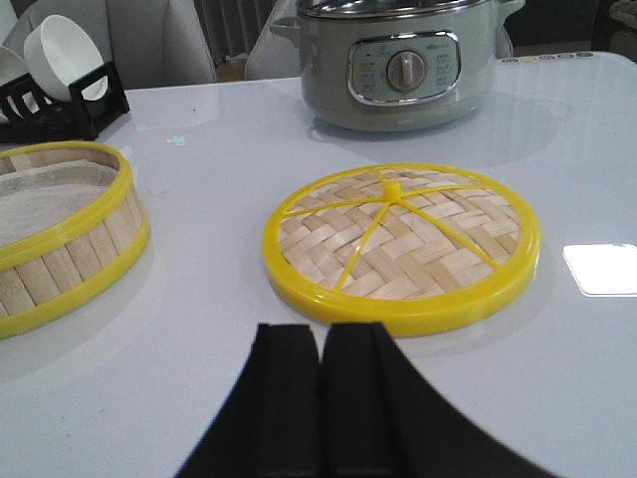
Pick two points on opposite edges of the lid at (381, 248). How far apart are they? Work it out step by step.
Real span ≈ 20.8 cm
Edge pixels: (263, 248), (538, 248)
Span in pixels = 538 - 263 = 275 px
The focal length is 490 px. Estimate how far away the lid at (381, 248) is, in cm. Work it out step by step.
Distance = focal length * real span / span in pixels = 490 * 20.8 / 275 = 37.1 cm
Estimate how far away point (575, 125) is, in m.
0.570
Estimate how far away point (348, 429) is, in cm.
8.0
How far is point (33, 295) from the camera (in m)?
0.365
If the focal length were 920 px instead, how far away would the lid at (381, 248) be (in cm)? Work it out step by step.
Distance = focal length * real span / span in pixels = 920 * 20.8 / 275 = 69.6 cm
